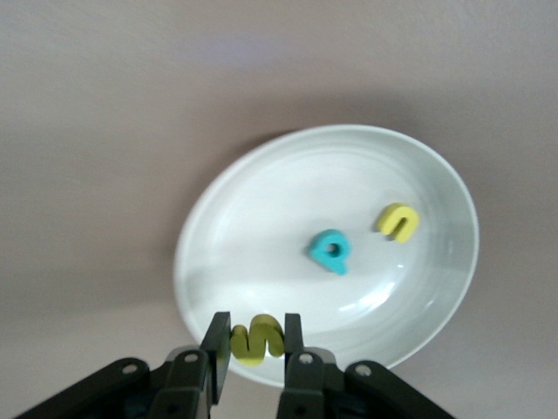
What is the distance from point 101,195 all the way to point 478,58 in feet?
0.809

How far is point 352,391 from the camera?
105mm

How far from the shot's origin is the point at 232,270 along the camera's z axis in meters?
0.234

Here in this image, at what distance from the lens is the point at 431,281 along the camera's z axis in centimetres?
25.3

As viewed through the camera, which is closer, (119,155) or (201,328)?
(119,155)

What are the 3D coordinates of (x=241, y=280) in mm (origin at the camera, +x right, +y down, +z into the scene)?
(-28, 49, 238)

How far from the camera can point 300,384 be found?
4.05 inches

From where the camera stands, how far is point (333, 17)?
0.187m

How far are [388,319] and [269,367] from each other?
10.0 centimetres

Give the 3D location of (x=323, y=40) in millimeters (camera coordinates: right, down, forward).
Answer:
(24, -97, 191)

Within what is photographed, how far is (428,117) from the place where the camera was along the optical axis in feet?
0.706

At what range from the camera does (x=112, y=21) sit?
175 mm

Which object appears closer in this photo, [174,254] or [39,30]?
[39,30]

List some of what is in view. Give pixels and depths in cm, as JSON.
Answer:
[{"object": "beige plate", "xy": [262, 219], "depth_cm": 22.4}]

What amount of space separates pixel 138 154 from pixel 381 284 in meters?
0.193

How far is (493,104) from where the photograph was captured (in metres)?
0.217

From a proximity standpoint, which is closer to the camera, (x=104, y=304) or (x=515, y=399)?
(x=104, y=304)

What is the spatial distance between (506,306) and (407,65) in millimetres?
221
